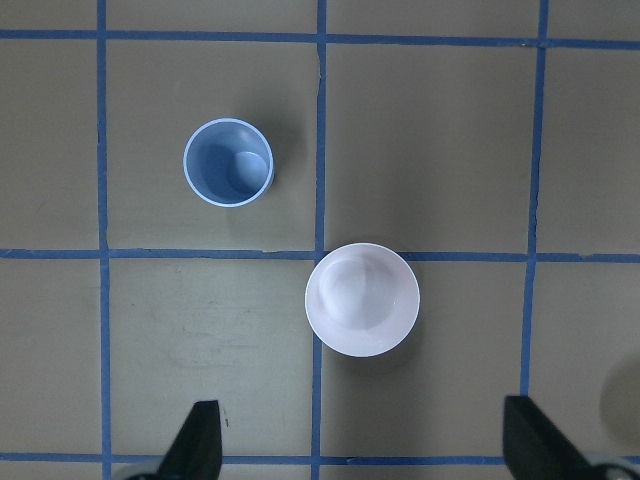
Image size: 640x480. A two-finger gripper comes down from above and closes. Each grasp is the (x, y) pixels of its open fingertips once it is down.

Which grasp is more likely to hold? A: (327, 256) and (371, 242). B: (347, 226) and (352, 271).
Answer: B

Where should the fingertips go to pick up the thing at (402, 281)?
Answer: [[377, 296], [429, 301]]

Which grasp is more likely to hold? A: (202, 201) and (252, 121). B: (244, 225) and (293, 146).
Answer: A

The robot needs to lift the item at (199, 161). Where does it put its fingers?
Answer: [[209, 206], [255, 123]]

